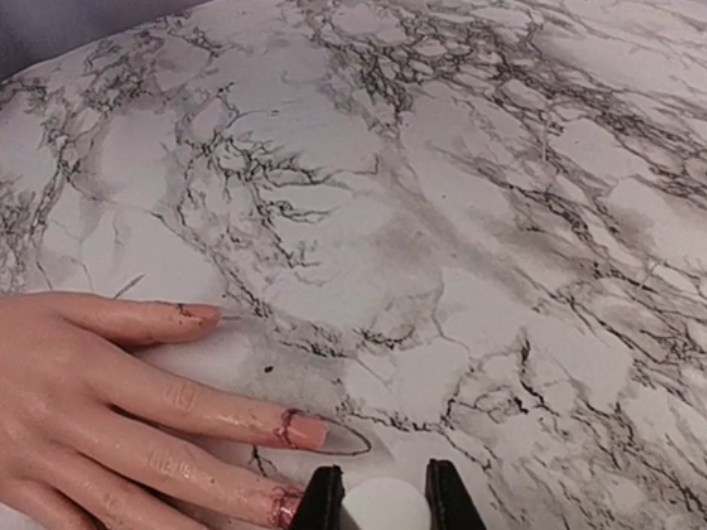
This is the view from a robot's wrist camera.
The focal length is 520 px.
Query: Pick the nearer of pixel <647, 280> and pixel <474, 527>.
Result: Pixel <474, 527>.
Query: Order pixel <538, 337> and pixel <607, 84> by distance to the camera: which is closest?
Result: Pixel <538, 337>.
Query: distance camera pixel <622, 421>
I need it in cm.
Result: 14.7 cm.
Query: Is the separation between pixel <575, 298> and the camera under 11 cm?
Result: No.
